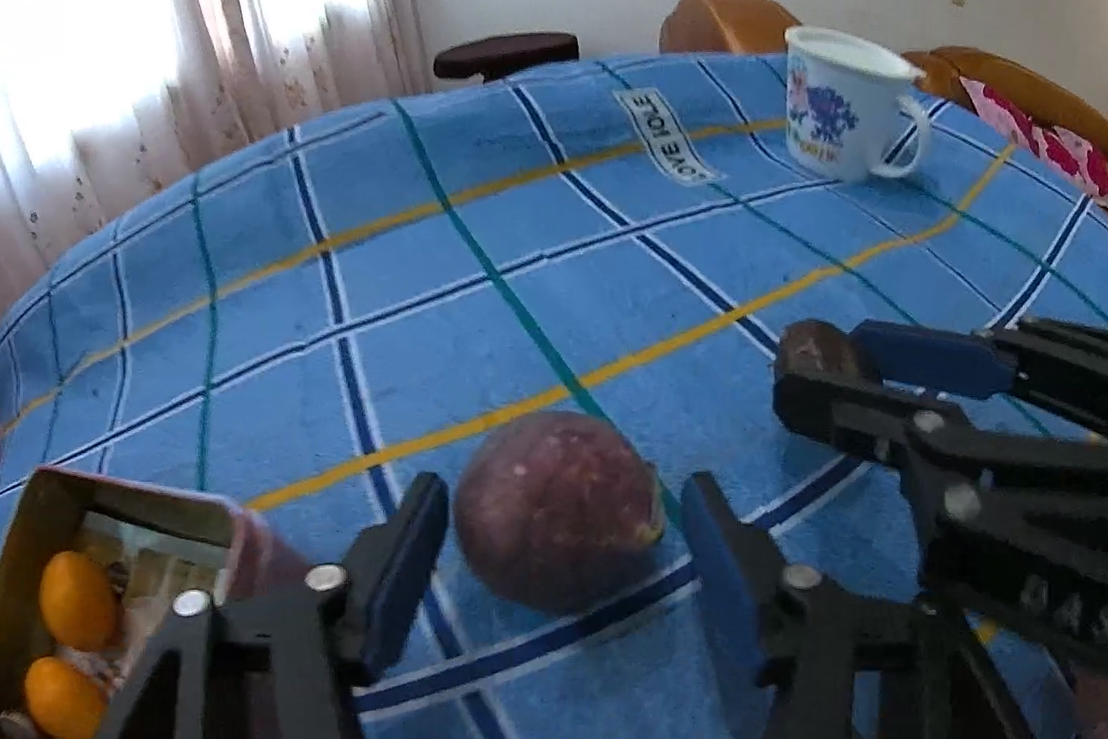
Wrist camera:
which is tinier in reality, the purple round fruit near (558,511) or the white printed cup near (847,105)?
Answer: The purple round fruit
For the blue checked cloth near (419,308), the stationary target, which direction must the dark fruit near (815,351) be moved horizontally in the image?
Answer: Left
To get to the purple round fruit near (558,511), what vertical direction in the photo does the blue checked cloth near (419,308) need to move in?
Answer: Down
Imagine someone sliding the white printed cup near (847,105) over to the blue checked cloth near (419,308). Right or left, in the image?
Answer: Left
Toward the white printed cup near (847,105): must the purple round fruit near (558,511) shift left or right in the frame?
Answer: Right
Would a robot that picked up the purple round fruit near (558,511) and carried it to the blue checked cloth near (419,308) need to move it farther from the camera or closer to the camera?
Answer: Farther
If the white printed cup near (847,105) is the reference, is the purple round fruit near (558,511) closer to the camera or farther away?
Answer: Closer
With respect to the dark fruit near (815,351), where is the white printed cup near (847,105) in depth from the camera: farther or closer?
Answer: Farther
